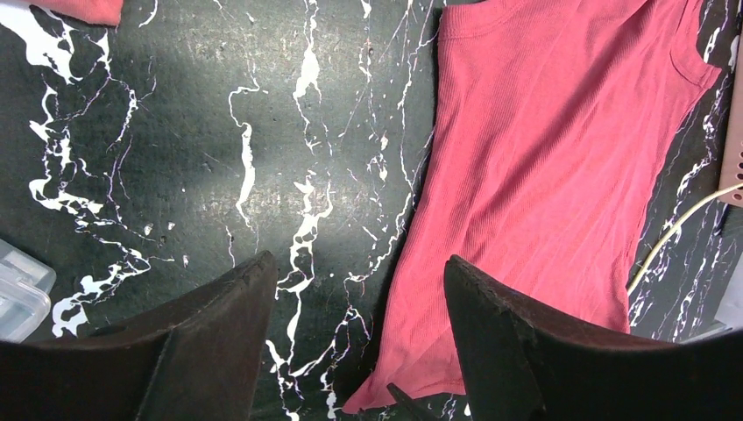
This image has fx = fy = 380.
the cloth at pixel (576, 78) separation from fingertips = 10.9 inches.
